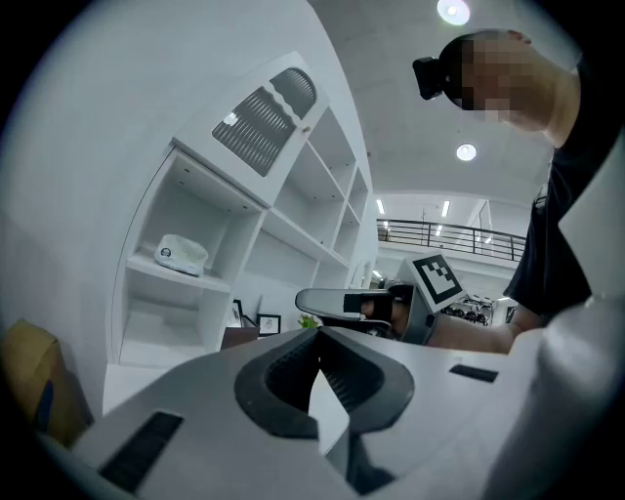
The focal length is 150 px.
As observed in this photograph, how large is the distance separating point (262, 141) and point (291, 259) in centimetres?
63.9

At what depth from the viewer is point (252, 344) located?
2.99 inches

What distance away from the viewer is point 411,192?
175.89 inches

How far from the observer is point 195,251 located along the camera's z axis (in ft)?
1.01

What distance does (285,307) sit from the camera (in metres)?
0.88

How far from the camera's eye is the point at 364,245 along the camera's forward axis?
1.85 meters

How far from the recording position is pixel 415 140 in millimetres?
3314

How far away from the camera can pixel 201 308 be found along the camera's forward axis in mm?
454

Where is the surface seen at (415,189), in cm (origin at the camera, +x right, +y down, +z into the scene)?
(356.3, -217.6, 438.6)

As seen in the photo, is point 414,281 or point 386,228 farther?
point 386,228

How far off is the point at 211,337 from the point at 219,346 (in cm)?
4.7

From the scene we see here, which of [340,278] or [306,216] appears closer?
[306,216]

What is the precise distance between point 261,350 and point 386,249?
4.66 meters

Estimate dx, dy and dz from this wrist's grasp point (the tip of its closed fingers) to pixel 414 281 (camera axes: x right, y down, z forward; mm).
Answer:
(95, -22, 24)

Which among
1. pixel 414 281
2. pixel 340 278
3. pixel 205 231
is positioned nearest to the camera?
pixel 414 281

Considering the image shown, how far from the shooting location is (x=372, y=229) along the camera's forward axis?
2.10m

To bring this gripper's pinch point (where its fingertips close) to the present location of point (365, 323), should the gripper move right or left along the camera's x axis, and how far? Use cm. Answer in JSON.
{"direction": "right", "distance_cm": 4.8}

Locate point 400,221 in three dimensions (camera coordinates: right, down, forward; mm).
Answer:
(3055, -1073, 4729)

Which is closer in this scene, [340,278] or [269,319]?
[269,319]

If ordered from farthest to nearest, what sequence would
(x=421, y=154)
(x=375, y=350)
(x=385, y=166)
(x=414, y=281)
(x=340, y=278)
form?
(x=385, y=166) → (x=421, y=154) → (x=340, y=278) → (x=414, y=281) → (x=375, y=350)

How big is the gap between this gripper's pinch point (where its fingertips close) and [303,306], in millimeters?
60

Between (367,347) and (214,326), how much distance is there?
1.534ft

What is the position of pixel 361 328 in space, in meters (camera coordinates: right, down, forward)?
(0.055, 0.089, 0.155)

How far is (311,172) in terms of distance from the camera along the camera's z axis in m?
0.66

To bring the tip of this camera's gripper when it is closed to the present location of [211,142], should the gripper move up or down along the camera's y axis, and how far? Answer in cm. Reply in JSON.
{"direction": "up", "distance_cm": 29.8}

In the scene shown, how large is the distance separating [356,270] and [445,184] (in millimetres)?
5078

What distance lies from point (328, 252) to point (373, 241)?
1.75m
